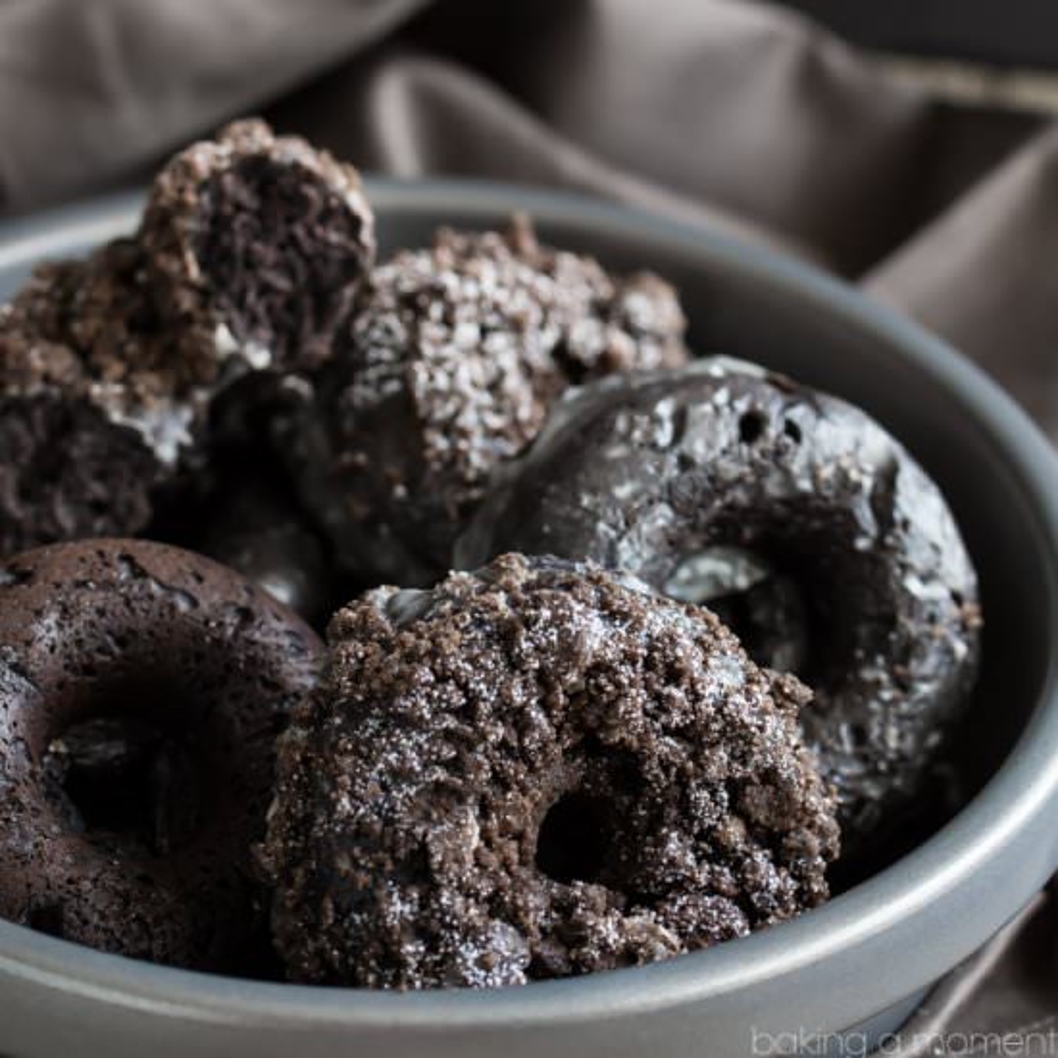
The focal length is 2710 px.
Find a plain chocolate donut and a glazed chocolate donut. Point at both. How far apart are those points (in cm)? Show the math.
Plain chocolate donut: pixel (783, 512), depth: about 42.5 cm
Glazed chocolate donut: pixel (537, 785), depth: about 36.8 cm
Difference in the image plane: about 5.4 cm
Depth difference = 42.5 - 36.8 = 5.7 cm
Distance = sqrt(difference in the image plane^2 + depth difference^2) = sqrt(5.4^2 + 5.7^2) = 7.9 cm
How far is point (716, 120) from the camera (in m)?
0.637
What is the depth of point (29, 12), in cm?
57.8
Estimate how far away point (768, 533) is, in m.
0.428
